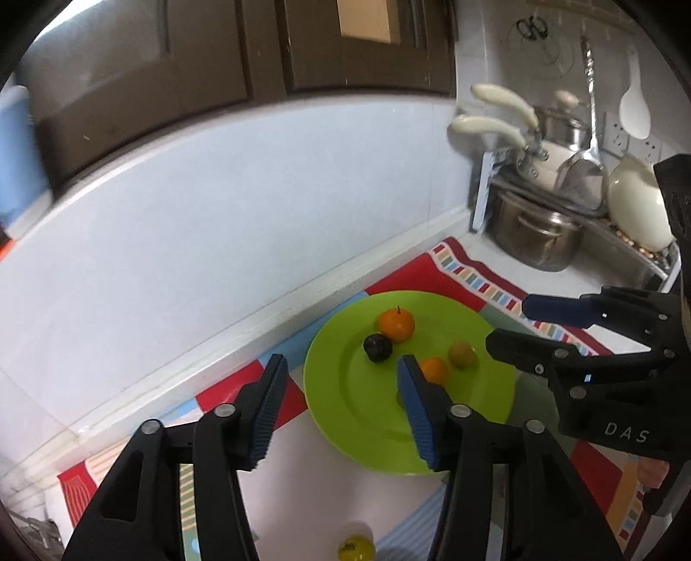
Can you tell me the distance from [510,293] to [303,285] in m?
0.297

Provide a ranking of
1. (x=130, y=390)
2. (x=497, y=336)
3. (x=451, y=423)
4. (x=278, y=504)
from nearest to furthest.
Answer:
1. (x=451, y=423)
2. (x=497, y=336)
3. (x=278, y=504)
4. (x=130, y=390)

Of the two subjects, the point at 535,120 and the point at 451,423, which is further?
the point at 535,120

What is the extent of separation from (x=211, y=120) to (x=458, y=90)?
45.3cm

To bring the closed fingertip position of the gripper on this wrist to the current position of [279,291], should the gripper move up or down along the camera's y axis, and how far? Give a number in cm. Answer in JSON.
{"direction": "up", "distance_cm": 3.6}

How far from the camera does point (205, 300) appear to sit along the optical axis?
0.730 ft

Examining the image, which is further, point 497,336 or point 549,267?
point 549,267

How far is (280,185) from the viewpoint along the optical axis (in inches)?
8.51

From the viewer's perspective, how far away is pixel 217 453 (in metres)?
0.056

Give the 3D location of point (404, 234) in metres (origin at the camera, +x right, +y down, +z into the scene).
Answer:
(0.090, -0.084, 0.367)

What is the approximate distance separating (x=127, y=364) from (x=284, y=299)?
186 mm

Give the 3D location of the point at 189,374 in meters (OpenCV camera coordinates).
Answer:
(-0.157, 0.085, 0.232)

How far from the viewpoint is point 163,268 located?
0.592 ft

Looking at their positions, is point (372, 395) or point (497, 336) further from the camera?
point (372, 395)

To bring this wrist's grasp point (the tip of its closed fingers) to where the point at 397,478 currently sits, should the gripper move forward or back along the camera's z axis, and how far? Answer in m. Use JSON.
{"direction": "forward", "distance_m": 0.056}

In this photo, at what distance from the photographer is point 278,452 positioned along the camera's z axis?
0.695 ft

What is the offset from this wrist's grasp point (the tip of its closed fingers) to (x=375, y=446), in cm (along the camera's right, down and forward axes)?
(2.9, 9.8, 6.9)

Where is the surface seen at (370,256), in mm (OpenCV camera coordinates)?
(37, -47, 338)

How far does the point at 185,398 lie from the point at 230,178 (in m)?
0.226

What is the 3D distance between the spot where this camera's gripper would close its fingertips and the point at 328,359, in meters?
0.146

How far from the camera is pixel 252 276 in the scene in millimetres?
246

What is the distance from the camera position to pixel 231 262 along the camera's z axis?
22.3 cm

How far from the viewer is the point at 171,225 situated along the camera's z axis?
0.170 meters

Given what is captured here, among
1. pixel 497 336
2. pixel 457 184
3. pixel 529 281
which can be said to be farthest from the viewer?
pixel 457 184

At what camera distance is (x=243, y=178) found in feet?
0.625

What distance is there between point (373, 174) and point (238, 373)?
0.267 m

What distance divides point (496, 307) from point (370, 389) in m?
0.213
